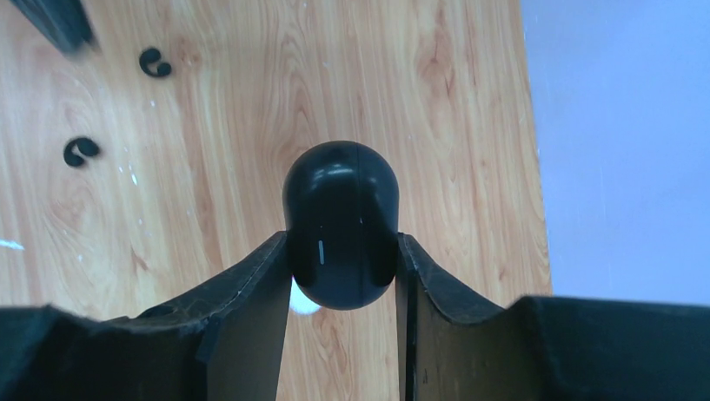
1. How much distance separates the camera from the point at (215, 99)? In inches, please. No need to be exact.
14 in.
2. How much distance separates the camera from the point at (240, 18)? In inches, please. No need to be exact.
14 in.
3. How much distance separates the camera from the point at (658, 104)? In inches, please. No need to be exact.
15 in.
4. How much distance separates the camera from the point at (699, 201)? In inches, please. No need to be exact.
14 in.
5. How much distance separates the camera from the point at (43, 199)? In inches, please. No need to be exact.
12 in.
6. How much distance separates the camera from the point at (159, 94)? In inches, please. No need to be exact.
13 in.
